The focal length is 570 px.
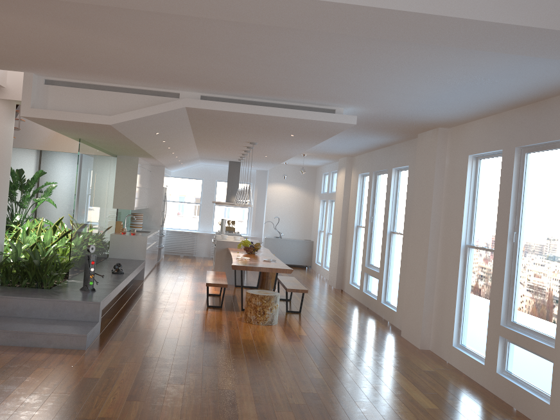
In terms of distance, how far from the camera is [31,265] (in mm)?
6737

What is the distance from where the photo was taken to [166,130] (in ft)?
23.4

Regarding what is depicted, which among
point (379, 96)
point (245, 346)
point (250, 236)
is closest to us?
point (379, 96)

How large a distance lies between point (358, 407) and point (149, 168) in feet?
29.2

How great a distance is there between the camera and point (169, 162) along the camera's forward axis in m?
12.0

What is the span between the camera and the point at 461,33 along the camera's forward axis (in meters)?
3.13

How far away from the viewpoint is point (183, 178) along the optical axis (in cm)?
1577

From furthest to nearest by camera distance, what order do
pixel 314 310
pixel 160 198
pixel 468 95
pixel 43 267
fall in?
pixel 160 198, pixel 314 310, pixel 43 267, pixel 468 95

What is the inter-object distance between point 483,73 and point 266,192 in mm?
11554

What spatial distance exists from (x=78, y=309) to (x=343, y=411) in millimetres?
3225

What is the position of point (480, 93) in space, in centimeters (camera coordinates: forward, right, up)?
(491, 173, 100)

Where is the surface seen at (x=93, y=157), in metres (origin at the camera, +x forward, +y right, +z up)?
(8.46, -2.79, 0.78)

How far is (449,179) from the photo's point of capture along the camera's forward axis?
6811 millimetres

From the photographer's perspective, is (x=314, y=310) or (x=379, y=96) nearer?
(x=379, y=96)

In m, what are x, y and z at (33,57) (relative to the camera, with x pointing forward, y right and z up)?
(4.94, -2.15, 1.33)

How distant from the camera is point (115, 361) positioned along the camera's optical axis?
5358 millimetres

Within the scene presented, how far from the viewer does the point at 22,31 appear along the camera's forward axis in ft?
13.5

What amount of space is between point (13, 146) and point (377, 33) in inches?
370

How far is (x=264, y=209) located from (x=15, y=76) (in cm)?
945

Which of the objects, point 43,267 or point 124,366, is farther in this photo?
point 43,267

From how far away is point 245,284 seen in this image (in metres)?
11.2

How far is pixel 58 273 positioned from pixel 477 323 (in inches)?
188

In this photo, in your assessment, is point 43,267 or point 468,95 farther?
point 43,267
